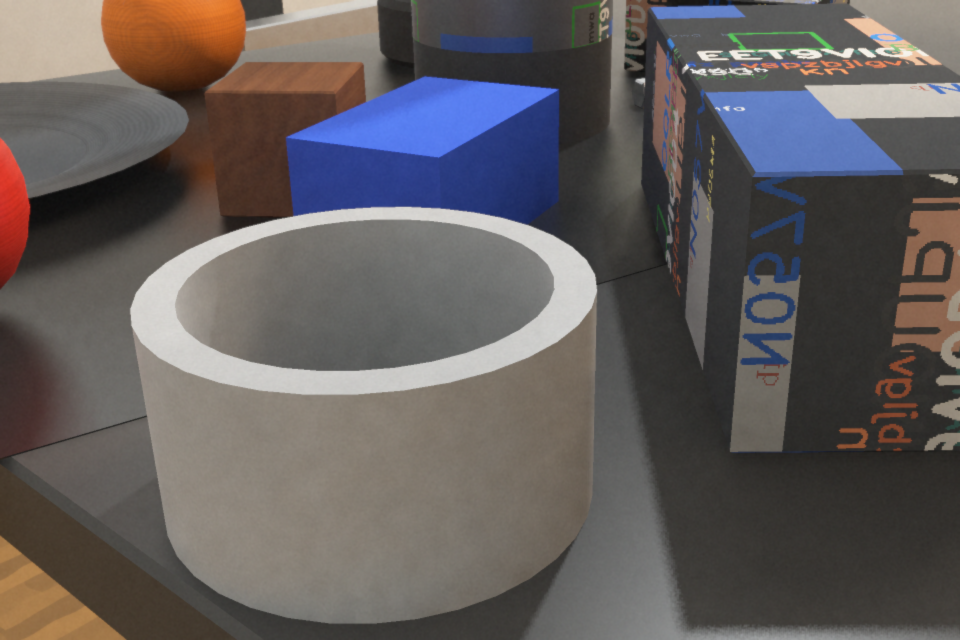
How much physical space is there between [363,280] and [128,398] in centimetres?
7.0

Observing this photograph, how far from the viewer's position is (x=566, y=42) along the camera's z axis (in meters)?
0.465

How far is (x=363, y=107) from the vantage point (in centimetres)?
38.2

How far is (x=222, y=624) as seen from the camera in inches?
8.32

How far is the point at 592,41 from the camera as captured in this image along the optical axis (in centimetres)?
47.3

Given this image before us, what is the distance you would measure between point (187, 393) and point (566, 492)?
0.075 m

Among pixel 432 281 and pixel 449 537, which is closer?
pixel 449 537

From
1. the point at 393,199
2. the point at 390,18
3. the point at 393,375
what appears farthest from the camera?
the point at 390,18

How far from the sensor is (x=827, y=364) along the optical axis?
0.808ft

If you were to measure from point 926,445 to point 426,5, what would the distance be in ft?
0.970

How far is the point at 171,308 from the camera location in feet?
0.725

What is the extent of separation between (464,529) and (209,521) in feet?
0.156

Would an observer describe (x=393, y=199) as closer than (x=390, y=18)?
Yes

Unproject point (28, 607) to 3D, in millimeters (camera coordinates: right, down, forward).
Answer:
(-512, 326, 1285)

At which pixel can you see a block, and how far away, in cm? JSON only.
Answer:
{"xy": [434, 151], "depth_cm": 33.4}

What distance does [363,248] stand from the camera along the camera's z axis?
0.875ft

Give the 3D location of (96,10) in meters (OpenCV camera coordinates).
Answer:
(-1.168, -0.943, 3.452)

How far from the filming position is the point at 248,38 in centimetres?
227.8
